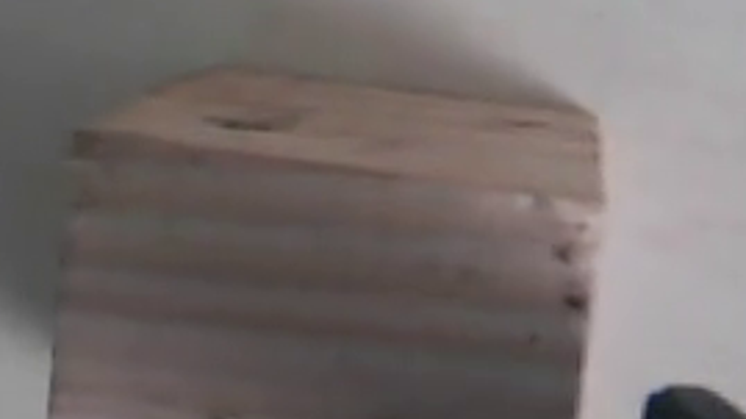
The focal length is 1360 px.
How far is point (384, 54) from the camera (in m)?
0.172
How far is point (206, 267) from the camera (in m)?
0.128
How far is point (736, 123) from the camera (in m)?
0.164
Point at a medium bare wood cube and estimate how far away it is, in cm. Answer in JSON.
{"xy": [317, 392], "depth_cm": 12.8}
